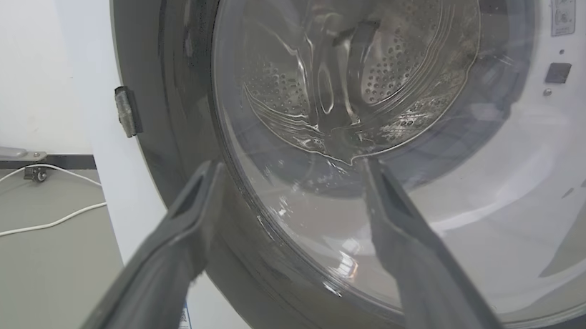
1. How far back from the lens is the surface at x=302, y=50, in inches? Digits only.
15.0
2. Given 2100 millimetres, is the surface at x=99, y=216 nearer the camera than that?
yes
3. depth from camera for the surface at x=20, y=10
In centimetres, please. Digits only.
84.4
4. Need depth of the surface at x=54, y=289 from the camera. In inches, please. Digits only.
28.1
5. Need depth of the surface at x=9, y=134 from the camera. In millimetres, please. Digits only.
1018
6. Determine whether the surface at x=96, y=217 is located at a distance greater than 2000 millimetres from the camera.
no
